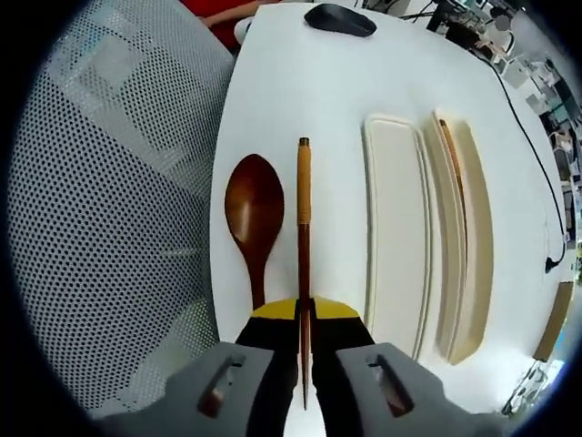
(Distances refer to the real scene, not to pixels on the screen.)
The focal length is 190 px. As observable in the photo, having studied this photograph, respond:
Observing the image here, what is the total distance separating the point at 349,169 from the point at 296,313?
0.10 m

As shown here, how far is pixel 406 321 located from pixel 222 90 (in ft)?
0.91

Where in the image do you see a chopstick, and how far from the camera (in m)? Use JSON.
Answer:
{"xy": [304, 264], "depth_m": 0.124}

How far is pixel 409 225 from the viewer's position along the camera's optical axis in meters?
0.13

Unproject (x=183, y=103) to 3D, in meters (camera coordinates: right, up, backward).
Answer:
(-0.098, 0.092, -0.120)

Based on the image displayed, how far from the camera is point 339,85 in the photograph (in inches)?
6.01

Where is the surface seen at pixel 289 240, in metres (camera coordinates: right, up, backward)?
(-0.007, -0.019, -0.130)

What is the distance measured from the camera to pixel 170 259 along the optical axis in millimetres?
116

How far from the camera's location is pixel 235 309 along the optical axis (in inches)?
4.80

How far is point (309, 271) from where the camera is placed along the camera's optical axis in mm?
127

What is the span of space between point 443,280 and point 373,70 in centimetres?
22.4

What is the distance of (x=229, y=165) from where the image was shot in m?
0.14

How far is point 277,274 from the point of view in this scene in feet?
0.42

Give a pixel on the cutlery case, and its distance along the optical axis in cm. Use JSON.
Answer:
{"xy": [463, 236], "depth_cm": 11.7}

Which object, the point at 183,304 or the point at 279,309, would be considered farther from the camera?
the point at 183,304

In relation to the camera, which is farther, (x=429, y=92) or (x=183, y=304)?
(x=429, y=92)

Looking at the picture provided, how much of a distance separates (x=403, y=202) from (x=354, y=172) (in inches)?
1.81

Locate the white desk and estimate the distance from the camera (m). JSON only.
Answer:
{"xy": [300, 82], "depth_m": 0.152}

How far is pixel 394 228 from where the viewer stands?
132mm

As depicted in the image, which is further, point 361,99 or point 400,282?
point 361,99

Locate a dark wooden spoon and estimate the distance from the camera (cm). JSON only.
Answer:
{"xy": [253, 218], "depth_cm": 11.9}

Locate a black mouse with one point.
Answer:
(338, 17)

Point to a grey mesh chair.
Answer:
(101, 218)
